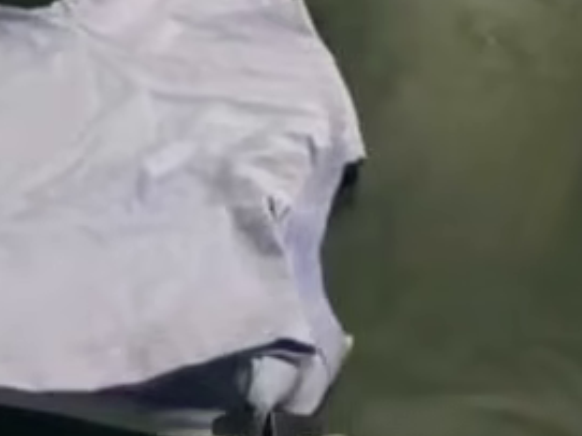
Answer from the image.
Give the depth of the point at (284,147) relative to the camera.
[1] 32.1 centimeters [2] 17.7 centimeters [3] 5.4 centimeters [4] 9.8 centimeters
[1] 32.1 centimeters
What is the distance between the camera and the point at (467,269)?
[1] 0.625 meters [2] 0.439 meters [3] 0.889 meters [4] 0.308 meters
[4] 0.308 meters
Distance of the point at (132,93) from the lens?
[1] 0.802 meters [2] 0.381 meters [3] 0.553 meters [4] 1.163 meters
[2] 0.381 meters
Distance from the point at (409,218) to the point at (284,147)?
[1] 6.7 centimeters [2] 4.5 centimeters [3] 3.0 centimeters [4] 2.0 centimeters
[1] 6.7 centimeters
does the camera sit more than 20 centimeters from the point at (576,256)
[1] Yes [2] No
[1] Yes
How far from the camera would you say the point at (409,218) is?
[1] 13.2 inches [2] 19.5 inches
[1] 13.2 inches
